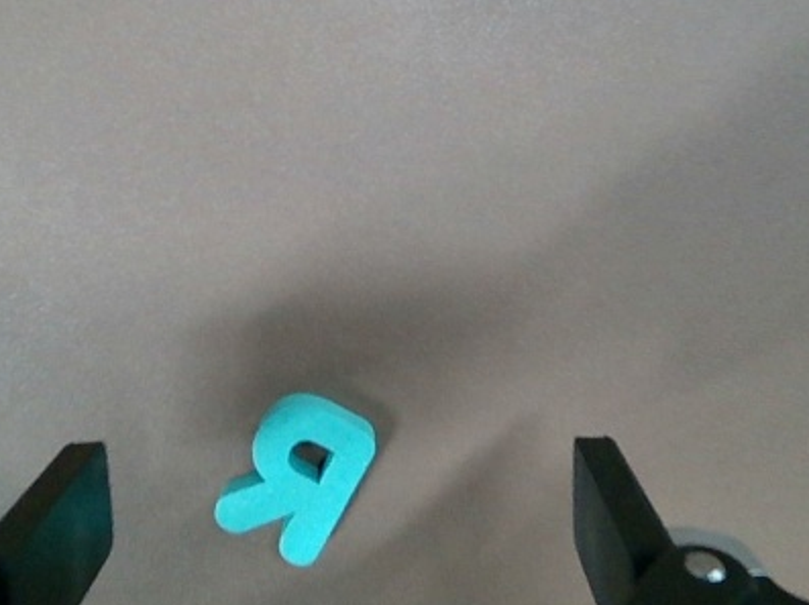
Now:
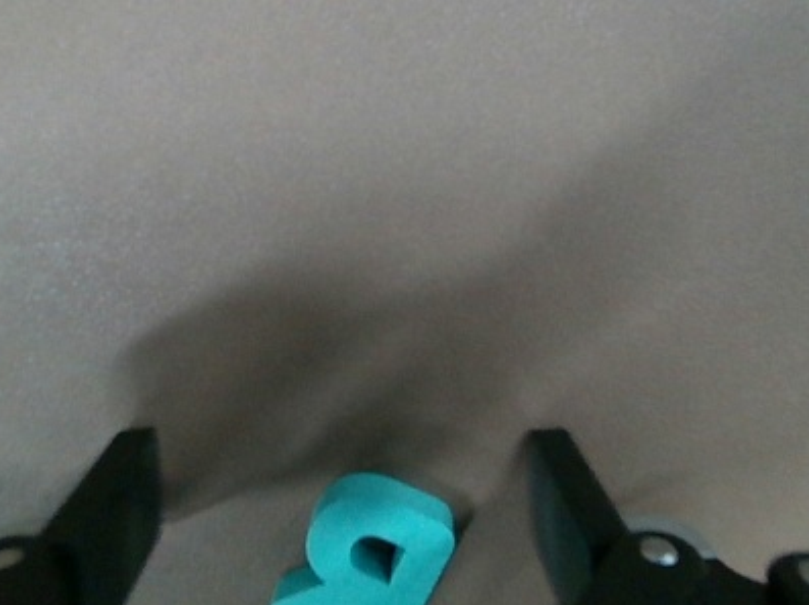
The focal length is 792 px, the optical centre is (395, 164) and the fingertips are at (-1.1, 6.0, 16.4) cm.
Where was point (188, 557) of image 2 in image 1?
[151, 469]
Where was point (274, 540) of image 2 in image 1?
[223, 449]
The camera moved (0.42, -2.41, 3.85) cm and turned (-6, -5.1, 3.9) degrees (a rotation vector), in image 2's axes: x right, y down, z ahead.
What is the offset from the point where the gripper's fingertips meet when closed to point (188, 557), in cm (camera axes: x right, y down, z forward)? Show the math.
In image 1: (151, 469)
Lens distortion: small
With the camera's turn undone = (151, 469) rotated by (6, 5.1, -3.9) degrees = (250, 384)
Shift in y = 384 − 557 = -173 px
Pixels from centre = 384 − 164 = 220 px
Depth = (focal length × move down − pixels from centre × move ahead) ÷ shift = (792 × (-2.41) − 220 × 3.85) ÷ (-173) = (-1908.72 − 847) ÷ (-173) = -2755.72 ÷ (-173) = 15.9 cm
Right of the camera = (x − centre x) × depth ÷ focal length = (188 − 395) × 15.9 ÷ 792 = -4.2 cm
Down from the camera = (y − centre y) × depth ÷ focal length = (557 − 164) × 15.9 ÷ 792 = 7.9 cm
From the fingertips = (right, down, depth) − fingertips = (-4.2, 7.9, 15.9) − (-1.1, 6.0, 16.4) = (-3.1, 1.9, -0.5) cm
Between the fingers? no
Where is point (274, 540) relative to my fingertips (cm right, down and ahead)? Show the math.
In image 1: (223, 449)
Lens distortion: small
With the camera's turn undone = (223, 449) rotated by (6, 5.1, -3.9) degrees = (316, 363)
Shift in y = 363 − 540 = -177 px
Pixels from centre = 363 − 164 = 199 px
Depth = (focal length × move down − pixels from centre × move ahead) ÷ shift = (792 × (-2.41) − 199 × 3.85) ÷ (-177) = (-1908.72 − 766.15) ÷ (-177) = -2674.87 ÷ (-177) = 15.1 cm
Right of the camera = (x − centre x) × depth ÷ focal length = (274 − 395) × 15.1 ÷ 792 = -2.3 cm
Down from the camera = (y − centre y) × depth ÷ focal length = (540 − 164) × 15.1 ÷ 792 = 7.2 cm
From the fingertips = (right, down, depth) − fingertips = (-2.3, 7.2, 15.1) − (-1.1, 6.0, 16.4) = (-1.2, 1.2, -1.3) cm
Between the fingers? maybe
